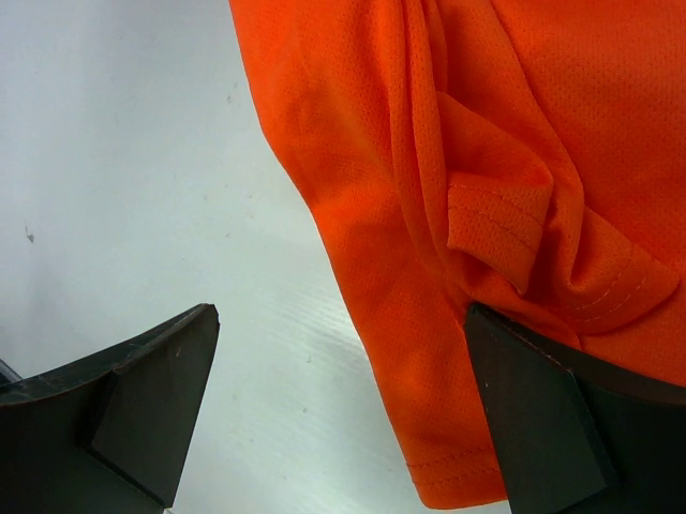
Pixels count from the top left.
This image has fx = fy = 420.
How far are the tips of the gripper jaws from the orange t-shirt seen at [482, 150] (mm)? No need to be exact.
It's 71 millimeters.
